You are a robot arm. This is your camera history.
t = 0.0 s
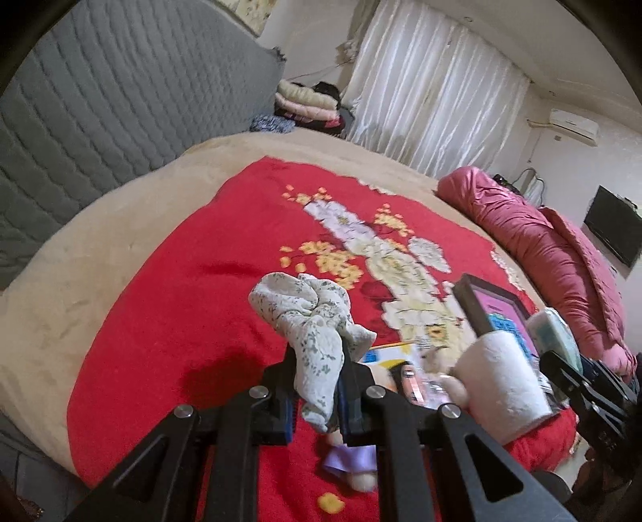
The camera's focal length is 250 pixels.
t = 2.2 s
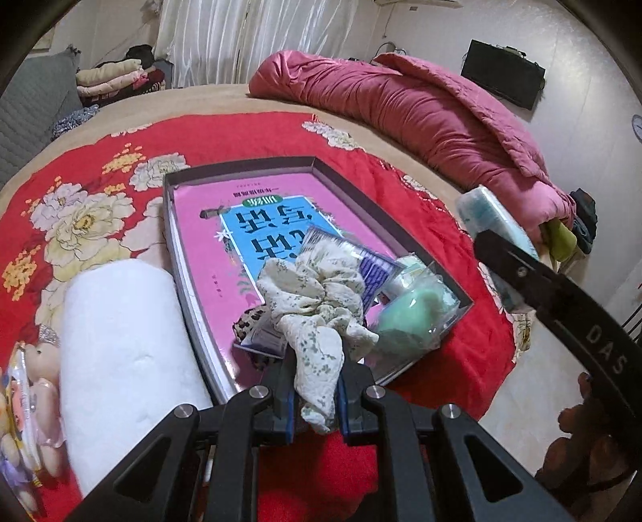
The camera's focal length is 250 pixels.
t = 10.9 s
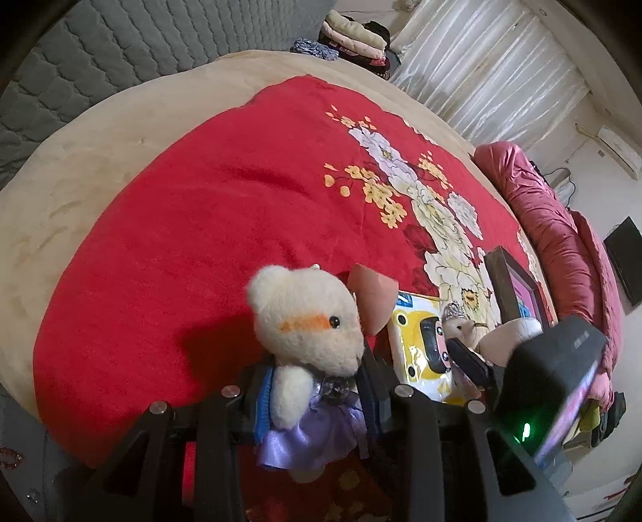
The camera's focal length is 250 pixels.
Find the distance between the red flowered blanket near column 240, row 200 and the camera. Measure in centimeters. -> Around 18 cm
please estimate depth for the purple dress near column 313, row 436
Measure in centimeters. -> Around 9 cm
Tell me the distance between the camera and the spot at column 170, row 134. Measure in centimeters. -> Around 19 cm
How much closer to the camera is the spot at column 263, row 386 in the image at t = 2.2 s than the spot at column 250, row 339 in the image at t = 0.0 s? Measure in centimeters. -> 13 cm
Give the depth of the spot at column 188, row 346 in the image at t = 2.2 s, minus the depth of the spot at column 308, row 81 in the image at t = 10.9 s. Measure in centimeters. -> -30 cm
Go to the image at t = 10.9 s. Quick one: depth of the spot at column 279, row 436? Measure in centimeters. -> Around 8 cm
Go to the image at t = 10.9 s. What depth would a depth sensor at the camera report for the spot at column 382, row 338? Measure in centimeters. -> Around 18 cm
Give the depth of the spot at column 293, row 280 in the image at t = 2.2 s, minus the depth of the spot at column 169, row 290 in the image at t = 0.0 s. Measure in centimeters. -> -10 cm
